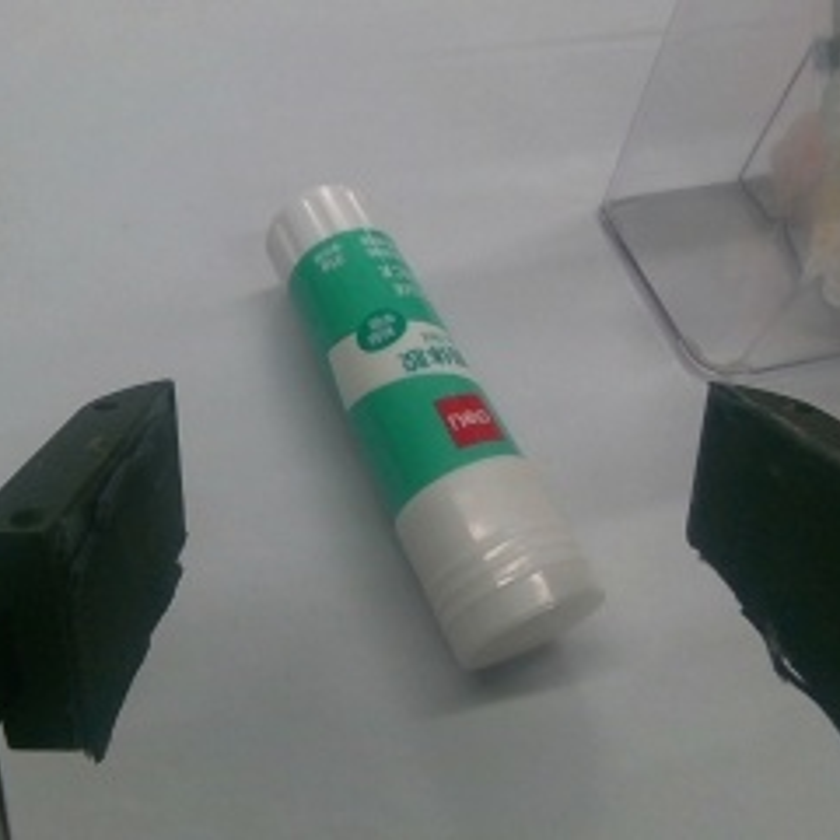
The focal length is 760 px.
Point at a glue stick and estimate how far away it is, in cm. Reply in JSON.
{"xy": [491, 551], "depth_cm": 11.7}
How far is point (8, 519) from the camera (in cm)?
6.5
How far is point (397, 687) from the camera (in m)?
0.13
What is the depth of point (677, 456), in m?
0.15
